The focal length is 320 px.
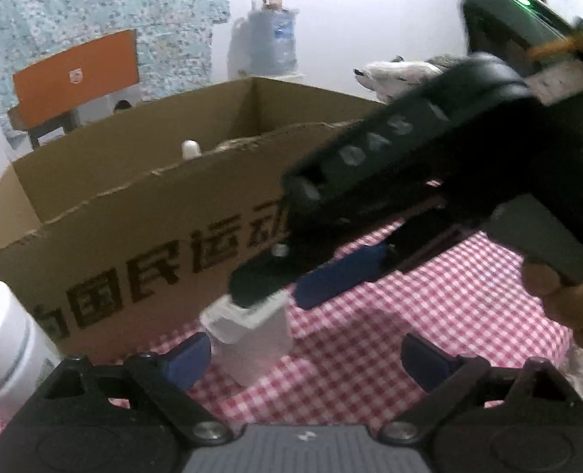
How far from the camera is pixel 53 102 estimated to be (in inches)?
30.84

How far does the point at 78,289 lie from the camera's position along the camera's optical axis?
14.5cm

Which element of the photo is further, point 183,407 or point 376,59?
point 376,59

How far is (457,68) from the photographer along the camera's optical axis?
0.07 metres

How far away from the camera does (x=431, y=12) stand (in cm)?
199.1

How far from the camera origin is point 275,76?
5.353ft

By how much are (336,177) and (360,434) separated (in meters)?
0.07

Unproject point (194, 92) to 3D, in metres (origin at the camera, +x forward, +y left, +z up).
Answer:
(0.331, 0.110, 0.165)

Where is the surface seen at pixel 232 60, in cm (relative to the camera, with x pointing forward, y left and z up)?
(165.7, 34.8, 102.6)

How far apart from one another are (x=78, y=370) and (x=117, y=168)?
29.8 centimetres

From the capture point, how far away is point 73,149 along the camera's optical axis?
0.915 feet

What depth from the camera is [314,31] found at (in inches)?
68.54

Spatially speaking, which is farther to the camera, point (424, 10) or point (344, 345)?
point (424, 10)

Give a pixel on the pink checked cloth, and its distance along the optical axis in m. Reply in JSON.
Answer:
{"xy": [431, 303], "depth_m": 0.211}

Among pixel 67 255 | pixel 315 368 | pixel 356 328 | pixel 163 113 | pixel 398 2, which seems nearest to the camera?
pixel 67 255

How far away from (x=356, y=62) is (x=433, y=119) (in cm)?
229.1

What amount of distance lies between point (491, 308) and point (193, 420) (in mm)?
218

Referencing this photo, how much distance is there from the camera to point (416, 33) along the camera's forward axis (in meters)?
2.05
